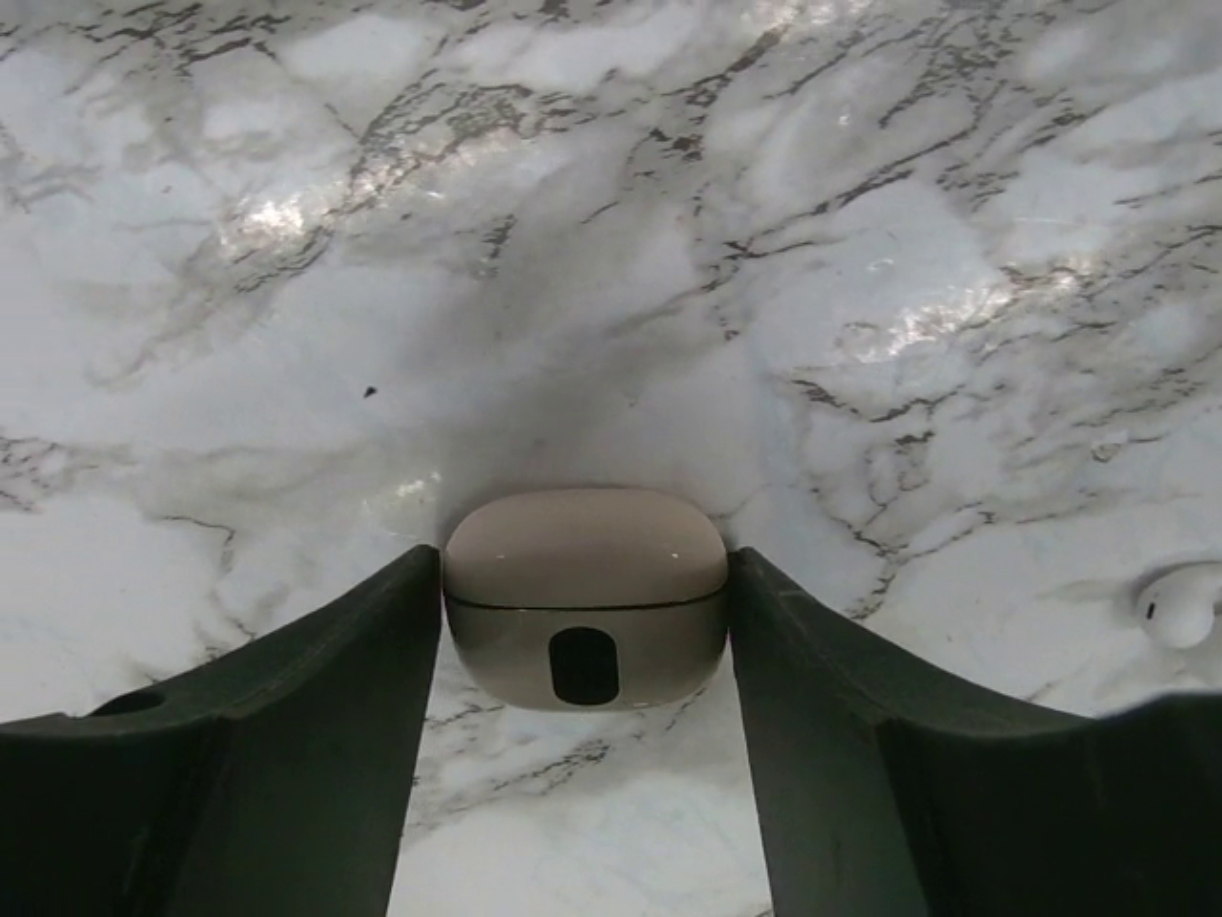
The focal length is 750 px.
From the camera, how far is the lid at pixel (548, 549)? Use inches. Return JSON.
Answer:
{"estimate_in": 5.3}
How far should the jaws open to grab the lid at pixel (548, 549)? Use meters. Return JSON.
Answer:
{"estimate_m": 0.022}
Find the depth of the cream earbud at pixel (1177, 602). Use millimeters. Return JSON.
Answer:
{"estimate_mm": 149}
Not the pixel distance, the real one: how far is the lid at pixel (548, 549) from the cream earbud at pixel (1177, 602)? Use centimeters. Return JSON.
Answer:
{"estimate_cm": 12.7}
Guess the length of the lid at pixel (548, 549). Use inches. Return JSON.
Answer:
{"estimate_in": 2.0}
